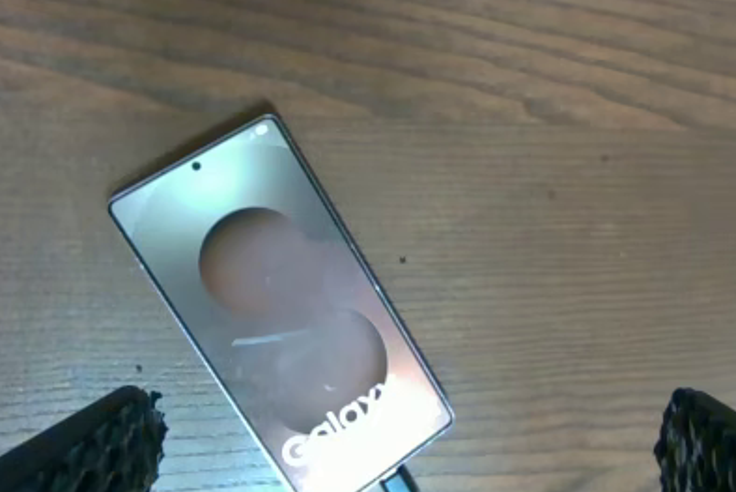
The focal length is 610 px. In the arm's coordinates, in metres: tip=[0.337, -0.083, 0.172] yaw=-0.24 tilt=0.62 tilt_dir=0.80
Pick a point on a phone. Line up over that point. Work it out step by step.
Phone: at (230, 225)
Going straight down, the gripper lands at: (272, 315)
Gap right in the image: about -0.019 m
Gap up in the image: about 0.039 m
Image right, in the arm's axes = (cos(yaw), sin(yaw)) = (cos(-0.24), sin(-0.24)) = (0.971, -0.238)
Image up, in the arm's axes = (-sin(yaw), cos(yaw)) = (0.238, 0.971)
Move = gap right * image right + gap up * image up = -0.019 * (0.971, -0.238) + 0.039 * (0.238, 0.971) = (-0.009, 0.042) m
Target = tip + move = (0.337, -0.083) + (-0.009, 0.042) = (0.328, -0.041) m
Distance to move = sqrt((-0.009)^2 + 0.042^2) = 0.043 m
Lined up already (within 0.02 m)? 0.043 >= 0.02, so no
